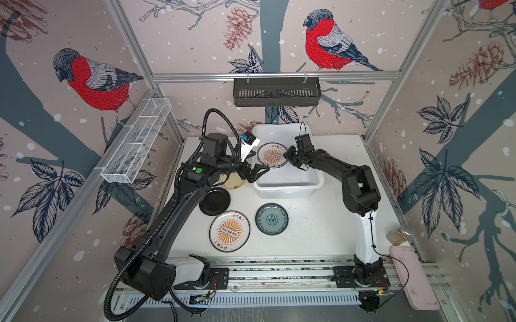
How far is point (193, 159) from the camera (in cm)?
55.8
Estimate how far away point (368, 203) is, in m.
0.59
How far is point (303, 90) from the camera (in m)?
0.96
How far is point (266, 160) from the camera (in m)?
1.09
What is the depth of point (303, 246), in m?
0.83
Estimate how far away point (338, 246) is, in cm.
83.2
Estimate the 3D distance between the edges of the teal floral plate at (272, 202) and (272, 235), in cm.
14.7
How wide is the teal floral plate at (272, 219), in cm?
15.3
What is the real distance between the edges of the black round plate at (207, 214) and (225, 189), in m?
0.14
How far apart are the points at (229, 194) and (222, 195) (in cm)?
3.7
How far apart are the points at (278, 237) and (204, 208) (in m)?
0.37
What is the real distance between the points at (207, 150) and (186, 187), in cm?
11.5
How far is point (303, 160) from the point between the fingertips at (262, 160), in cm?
20.0
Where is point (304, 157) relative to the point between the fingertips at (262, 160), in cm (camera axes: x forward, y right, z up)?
10.1, 17.2, 1.2
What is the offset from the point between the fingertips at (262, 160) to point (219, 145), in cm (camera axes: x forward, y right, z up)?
-15.4, -12.0, 4.6
